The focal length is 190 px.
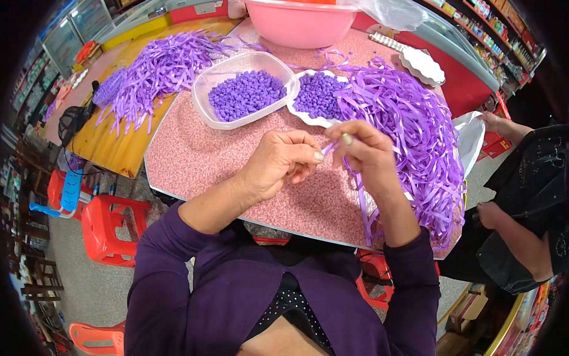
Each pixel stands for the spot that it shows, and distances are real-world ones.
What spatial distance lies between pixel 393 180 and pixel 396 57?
23.11 inches

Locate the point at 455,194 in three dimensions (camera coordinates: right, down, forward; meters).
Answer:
(0.434, 0.036, 0.336)

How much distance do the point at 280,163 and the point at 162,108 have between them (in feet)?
1.339

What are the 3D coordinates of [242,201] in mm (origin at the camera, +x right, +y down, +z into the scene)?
(-58, 32, 256)

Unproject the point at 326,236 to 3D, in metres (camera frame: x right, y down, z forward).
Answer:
(0.076, 0.106, 0.330)

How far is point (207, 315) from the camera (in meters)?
0.165

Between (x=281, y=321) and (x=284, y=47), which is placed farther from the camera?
(x=284, y=47)

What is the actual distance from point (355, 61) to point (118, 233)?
161.6cm

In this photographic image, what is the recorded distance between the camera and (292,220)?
341 millimetres

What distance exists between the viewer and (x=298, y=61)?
0.473 m

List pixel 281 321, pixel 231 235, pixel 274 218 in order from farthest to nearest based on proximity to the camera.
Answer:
pixel 231 235, pixel 274 218, pixel 281 321

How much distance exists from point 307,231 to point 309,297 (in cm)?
13.3

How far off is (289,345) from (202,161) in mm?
358

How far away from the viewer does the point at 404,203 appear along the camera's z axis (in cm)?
25.3

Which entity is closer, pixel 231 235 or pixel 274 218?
pixel 274 218

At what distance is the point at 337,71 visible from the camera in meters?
0.463

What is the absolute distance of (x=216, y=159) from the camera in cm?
37.3

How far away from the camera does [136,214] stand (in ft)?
2.767

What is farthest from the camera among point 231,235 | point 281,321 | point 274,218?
point 231,235

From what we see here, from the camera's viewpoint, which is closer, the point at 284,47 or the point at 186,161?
the point at 186,161

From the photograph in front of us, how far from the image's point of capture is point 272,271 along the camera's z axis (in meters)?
0.255

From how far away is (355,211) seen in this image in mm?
344

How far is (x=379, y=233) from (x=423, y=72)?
536mm
